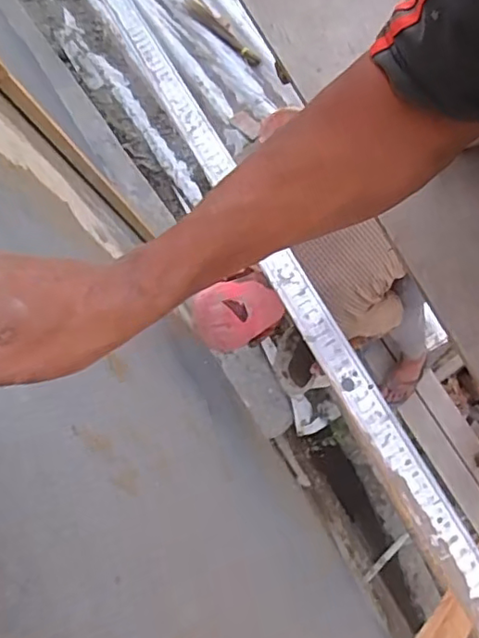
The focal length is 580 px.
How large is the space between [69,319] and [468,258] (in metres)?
0.395

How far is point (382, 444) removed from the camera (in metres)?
0.567

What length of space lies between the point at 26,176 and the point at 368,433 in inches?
37.48

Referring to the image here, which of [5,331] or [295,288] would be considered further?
[295,288]

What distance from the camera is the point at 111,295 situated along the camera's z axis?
0.367 m

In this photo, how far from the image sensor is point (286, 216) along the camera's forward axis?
36.8cm

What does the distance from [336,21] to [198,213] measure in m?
0.455

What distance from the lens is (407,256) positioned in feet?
1.904

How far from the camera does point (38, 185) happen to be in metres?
1.279

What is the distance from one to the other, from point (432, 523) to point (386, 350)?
73.34 inches

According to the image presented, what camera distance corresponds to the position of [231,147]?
260.8cm

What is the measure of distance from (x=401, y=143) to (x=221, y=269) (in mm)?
141

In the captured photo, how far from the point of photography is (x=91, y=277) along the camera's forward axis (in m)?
0.370

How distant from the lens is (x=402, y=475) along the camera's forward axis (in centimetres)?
55.6

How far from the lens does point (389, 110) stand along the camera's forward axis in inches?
13.21

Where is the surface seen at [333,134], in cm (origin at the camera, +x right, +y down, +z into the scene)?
(5.8, -11.7, 34.6)

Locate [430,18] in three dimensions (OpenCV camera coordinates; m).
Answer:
(0.101, -0.162, 0.276)

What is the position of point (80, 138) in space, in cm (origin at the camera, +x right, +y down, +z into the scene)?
(-68.7, -81.3, 260.3)

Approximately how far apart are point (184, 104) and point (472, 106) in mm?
475
